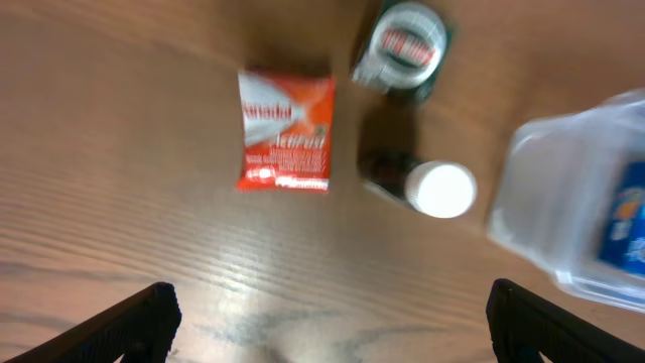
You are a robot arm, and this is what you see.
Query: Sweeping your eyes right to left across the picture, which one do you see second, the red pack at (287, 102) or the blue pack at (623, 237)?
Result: The red pack
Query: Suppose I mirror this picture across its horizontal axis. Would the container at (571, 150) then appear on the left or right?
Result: Right
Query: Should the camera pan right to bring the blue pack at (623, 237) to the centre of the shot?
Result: Yes
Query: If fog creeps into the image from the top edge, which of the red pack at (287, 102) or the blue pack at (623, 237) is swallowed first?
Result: The red pack
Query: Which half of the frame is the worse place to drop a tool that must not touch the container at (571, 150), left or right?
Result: Right
